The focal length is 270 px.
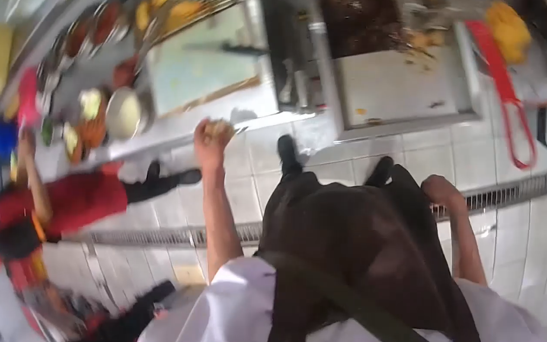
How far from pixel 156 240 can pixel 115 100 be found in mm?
1598

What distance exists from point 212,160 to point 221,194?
0.073m

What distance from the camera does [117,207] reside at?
1373mm

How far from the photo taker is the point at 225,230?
499mm

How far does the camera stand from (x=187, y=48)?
27.57 inches

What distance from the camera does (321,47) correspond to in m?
0.601

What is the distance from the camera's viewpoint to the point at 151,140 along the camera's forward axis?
83.5 cm

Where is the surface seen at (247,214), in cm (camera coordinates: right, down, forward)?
(-17.0, 28.2, 170.7)

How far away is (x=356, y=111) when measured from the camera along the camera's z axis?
2.226 ft

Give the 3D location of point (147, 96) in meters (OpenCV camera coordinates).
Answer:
(-0.415, -0.236, 0.773)

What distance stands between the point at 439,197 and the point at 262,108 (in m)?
0.481

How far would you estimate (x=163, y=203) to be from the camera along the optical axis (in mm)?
1845

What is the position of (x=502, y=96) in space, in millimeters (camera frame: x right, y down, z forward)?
(297, -100, 243)

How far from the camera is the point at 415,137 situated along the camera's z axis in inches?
52.01

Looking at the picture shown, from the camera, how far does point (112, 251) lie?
89.34 inches

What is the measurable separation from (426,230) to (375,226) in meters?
0.094
